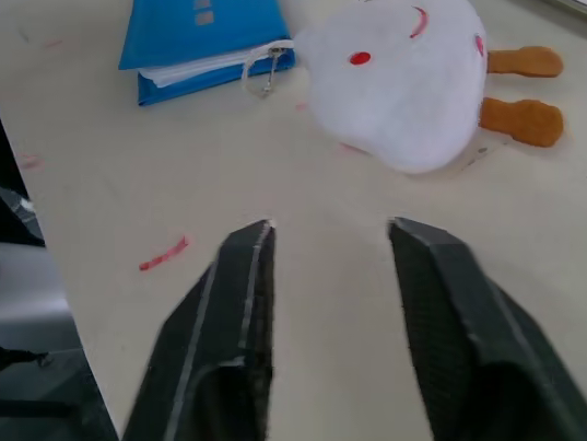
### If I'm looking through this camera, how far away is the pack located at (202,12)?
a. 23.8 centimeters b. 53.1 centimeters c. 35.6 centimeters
a. 23.8 centimeters

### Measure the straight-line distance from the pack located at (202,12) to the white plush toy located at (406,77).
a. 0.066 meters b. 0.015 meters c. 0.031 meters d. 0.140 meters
d. 0.140 meters

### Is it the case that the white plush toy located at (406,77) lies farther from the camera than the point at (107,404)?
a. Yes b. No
a. Yes

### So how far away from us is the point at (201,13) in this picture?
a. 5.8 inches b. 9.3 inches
b. 9.3 inches

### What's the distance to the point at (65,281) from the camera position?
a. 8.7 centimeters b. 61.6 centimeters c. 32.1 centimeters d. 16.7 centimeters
d. 16.7 centimeters

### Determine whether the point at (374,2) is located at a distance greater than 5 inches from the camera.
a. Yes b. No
a. Yes

